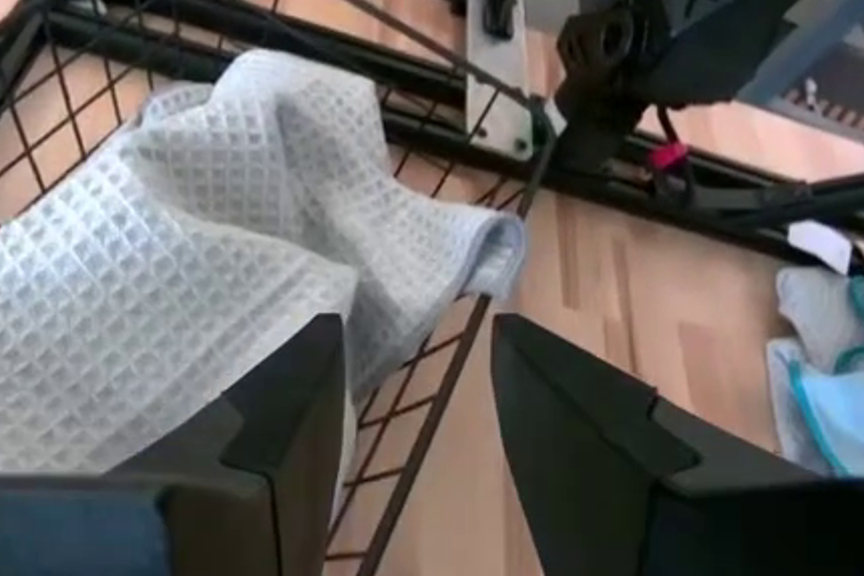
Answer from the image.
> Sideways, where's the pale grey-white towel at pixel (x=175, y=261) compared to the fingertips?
2.8 inches left
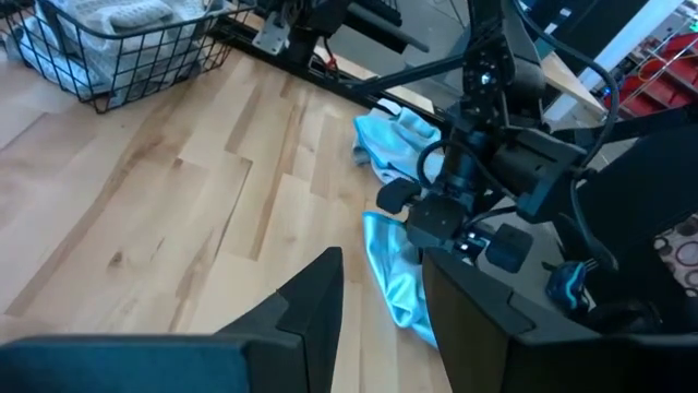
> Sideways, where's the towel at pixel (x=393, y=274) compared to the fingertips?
1.5 inches right
